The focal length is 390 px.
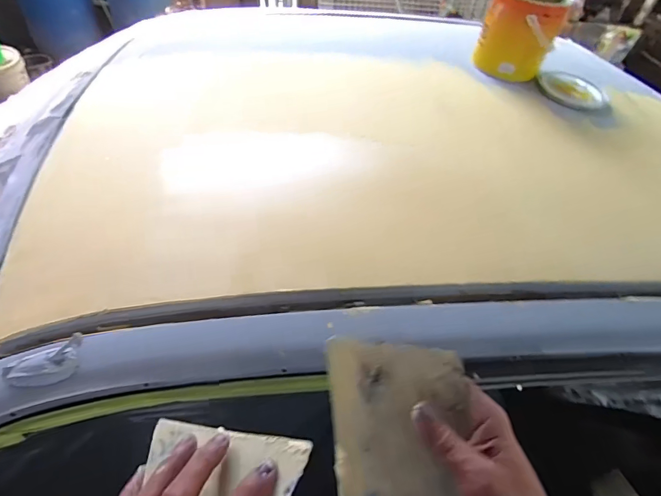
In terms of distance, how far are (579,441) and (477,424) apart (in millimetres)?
1286

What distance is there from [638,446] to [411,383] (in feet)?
4.000

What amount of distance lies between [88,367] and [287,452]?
0.298m

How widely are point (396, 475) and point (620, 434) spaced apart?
1.248 m

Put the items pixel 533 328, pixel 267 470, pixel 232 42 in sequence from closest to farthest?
1. pixel 267 470
2. pixel 533 328
3. pixel 232 42

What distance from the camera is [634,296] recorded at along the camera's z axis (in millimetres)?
540

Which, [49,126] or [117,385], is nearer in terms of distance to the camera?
[117,385]

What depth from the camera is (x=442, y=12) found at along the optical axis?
2.384 metres

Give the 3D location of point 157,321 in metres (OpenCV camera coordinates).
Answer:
(-0.207, 0.087, 0.480)

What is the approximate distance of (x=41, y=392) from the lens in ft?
1.457

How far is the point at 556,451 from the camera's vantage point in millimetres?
1298

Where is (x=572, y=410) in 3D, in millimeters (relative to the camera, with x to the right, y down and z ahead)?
(802, 536, 1312)

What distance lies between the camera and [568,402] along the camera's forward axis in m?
1.319

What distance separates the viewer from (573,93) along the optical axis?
2.656 feet

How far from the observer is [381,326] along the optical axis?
18.90 inches

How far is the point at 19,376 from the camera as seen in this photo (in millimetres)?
438

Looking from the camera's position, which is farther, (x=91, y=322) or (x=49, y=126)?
(x=49, y=126)

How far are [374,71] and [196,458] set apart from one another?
2.633 feet

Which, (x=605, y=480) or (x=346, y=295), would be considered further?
(x=605, y=480)

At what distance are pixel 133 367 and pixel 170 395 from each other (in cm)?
5.3

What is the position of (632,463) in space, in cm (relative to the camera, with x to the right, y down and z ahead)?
(83.1, 59.1, 109.3)

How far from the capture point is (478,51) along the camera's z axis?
34.57 inches

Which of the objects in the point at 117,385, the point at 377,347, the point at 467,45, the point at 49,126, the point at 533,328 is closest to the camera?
the point at 377,347
